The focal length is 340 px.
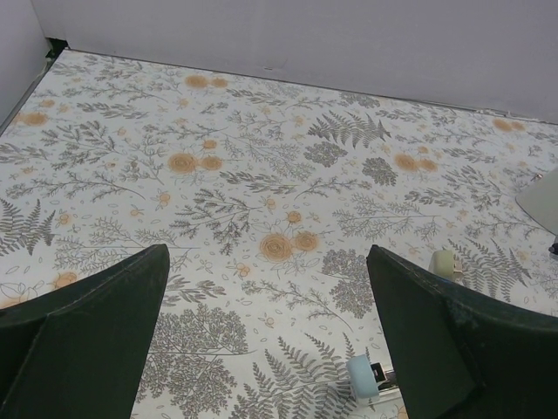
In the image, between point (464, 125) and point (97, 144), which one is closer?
point (97, 144)

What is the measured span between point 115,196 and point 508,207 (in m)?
0.588

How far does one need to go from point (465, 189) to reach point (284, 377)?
1.376 ft

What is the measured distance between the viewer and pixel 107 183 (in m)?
0.440

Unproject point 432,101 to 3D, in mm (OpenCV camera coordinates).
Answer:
(340, -236, 722)

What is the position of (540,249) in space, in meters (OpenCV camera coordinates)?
(0.395, 0.054, 0.498)

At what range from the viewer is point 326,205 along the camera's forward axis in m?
0.478

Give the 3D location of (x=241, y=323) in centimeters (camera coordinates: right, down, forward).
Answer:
(-3.3, 11.6, 36.0)

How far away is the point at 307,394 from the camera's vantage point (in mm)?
329

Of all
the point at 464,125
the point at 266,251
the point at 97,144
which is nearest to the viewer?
the point at 266,251

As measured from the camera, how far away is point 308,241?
1.435 feet

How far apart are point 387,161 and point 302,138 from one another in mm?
143

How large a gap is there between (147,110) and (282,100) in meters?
0.230

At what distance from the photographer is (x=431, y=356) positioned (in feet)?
0.305

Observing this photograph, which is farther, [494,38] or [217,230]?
[494,38]

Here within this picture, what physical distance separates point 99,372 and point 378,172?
1.665ft

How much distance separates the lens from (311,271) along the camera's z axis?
1.352 ft

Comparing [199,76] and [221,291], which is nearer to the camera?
[221,291]

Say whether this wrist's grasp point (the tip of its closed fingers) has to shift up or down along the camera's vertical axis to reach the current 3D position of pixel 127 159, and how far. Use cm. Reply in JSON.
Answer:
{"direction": "up", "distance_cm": 9.1}

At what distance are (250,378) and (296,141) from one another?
1.170 ft

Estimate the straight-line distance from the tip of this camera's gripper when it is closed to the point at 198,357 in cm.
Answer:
23.2

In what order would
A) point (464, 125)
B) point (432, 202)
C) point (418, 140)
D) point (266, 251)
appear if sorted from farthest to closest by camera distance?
point (464, 125)
point (418, 140)
point (432, 202)
point (266, 251)

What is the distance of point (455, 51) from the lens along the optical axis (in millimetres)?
637

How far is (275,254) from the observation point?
417mm

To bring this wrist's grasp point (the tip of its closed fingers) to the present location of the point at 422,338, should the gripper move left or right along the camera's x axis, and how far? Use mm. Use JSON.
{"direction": "right", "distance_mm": 45}

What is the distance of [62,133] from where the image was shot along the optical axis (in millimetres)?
478

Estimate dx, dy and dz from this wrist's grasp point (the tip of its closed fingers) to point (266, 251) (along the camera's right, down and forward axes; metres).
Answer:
(-0.006, 0.030, 0.268)
